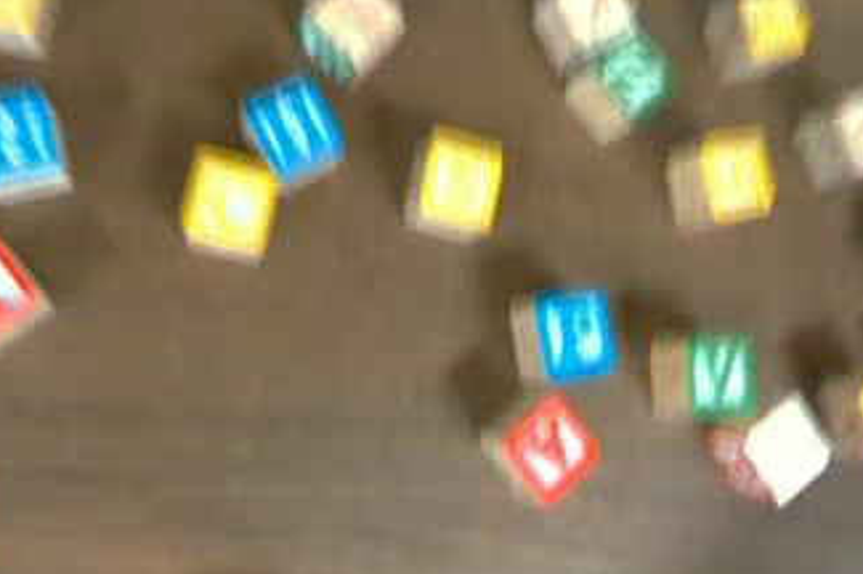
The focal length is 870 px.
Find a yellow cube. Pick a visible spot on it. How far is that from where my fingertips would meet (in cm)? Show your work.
Where the fingertips would meet: at (386, 481), depth ≈ 9.5 cm
Yellow cube: at (232, 184), depth ≈ 32.8 cm
Forward = object depth - fingertip depth = 32.8 - 9.5 = 23.3 cm
Right of the fingertips ≈ -6.1 cm
Down from the fingertips ≈ -3.0 cm
Distance = √(forward² + right² + down²) = √(23.3² + (-6.1)² + (-3.0)²) = 24.3 cm
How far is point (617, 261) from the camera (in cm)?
38.7
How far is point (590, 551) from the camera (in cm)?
35.6
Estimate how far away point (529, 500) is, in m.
0.355
